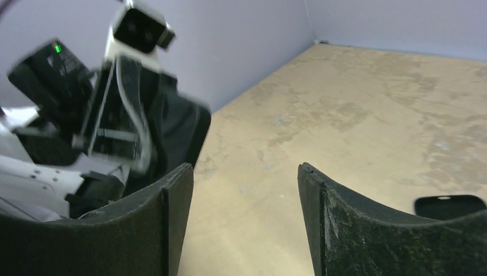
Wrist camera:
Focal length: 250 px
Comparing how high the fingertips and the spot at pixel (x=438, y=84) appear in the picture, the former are lower.
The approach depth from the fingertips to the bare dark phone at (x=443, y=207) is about 0.05 m.
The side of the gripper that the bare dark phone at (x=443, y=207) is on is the right.
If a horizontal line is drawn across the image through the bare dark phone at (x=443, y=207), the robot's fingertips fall above it.
